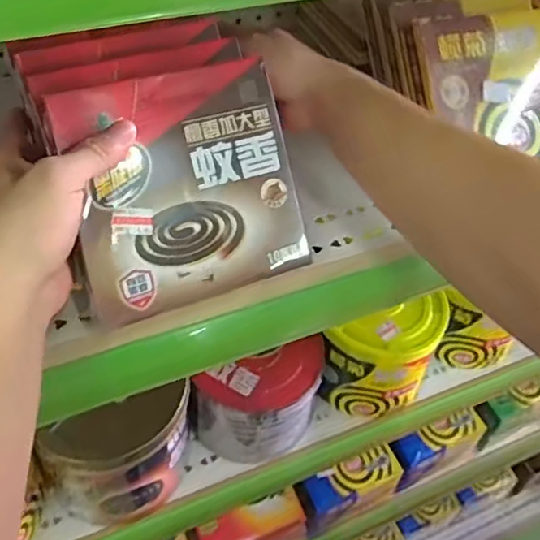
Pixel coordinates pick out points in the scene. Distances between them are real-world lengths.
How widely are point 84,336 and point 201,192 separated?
0.368 ft

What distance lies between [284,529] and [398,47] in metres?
0.622

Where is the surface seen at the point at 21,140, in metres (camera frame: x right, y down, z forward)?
(-0.148, -0.078, 0.321)

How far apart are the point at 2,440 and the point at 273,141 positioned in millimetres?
219

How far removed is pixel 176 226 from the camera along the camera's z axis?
1.115 feet

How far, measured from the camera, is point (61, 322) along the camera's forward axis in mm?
353

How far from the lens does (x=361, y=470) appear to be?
833 millimetres

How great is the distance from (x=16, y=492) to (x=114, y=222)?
138mm

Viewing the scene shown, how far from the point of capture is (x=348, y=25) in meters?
0.497

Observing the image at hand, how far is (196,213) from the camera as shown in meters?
0.343

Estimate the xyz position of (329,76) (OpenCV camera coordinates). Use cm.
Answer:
(4.0, -13.7, 38.1)

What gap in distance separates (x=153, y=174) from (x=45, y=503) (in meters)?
0.370

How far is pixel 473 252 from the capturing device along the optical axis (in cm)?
32.2

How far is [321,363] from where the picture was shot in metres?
0.586

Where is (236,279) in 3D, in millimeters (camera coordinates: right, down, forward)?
(-22, 2, 356)

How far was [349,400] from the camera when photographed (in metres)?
0.628

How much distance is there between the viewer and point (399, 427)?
663 millimetres

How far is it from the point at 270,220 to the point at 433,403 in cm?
37.8
